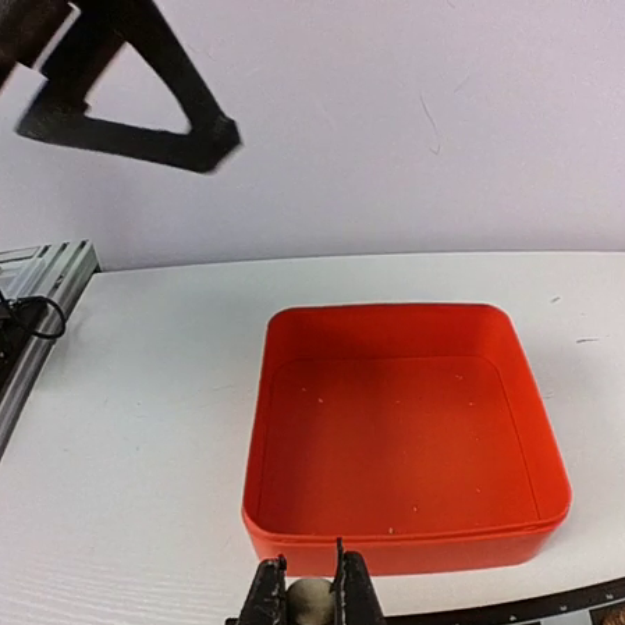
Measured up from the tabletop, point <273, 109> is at 6 inches.
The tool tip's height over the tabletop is 7 inches.
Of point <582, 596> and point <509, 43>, point <582, 596> is lower.
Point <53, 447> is 0 inches above the tabletop.
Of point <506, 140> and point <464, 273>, point <464, 273> is lower.
